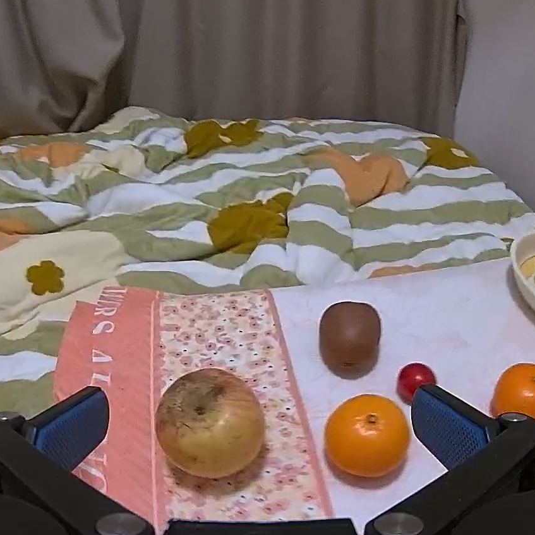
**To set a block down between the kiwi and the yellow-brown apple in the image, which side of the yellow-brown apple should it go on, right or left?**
Right.

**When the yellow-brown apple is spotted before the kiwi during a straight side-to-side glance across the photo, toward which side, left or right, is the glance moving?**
Right.

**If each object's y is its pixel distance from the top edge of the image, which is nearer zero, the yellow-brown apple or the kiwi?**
The kiwi.

